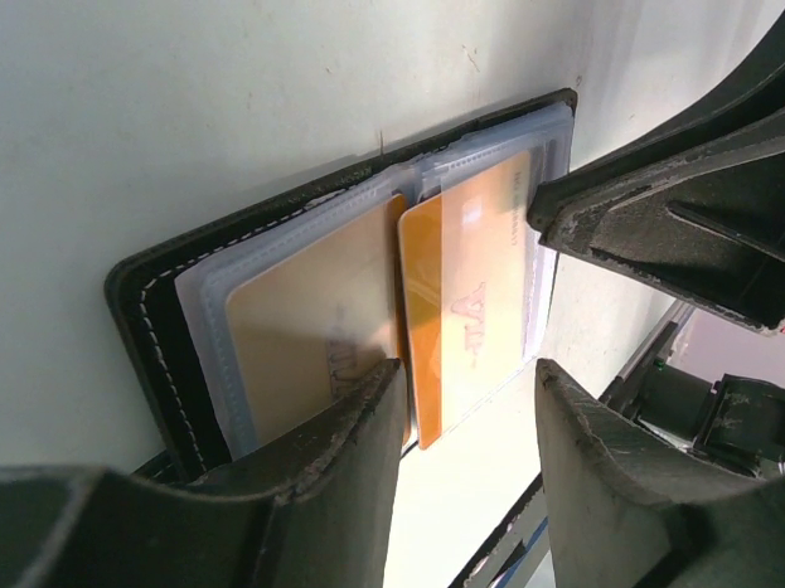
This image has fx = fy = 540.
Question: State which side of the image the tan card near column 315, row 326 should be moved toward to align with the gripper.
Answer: right

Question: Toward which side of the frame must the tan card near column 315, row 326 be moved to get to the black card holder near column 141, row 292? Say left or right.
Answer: left

